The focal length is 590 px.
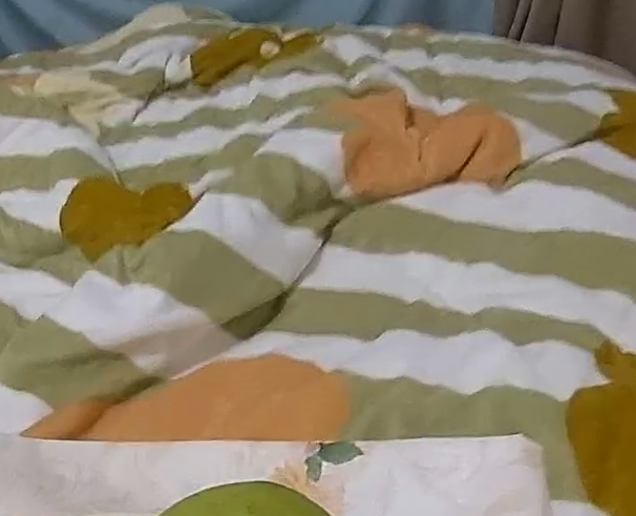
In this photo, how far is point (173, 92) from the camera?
3.068 feet

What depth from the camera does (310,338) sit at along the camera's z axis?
0.490 metres

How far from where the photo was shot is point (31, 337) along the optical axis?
46.0 cm

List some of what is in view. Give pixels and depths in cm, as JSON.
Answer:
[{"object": "green-striped floral quilt", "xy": [287, 241], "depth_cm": 56.6}]

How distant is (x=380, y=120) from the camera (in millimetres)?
683

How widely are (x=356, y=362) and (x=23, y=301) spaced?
0.377m

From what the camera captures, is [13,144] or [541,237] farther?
[13,144]

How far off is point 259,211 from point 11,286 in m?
0.296

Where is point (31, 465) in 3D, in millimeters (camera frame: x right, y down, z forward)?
(-130, 89, 229)

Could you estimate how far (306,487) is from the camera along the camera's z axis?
8.01 inches

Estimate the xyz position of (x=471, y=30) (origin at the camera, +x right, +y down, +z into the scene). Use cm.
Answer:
(35.2, -53.8, 124.8)

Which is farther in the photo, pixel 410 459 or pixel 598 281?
pixel 598 281

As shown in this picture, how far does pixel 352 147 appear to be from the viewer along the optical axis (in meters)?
0.641

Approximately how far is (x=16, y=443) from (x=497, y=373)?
0.309 metres

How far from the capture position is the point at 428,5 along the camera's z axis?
1.229 metres

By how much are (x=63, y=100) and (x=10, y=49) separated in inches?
30.27

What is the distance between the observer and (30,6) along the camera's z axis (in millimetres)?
1319

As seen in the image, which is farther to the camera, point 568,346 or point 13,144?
point 13,144
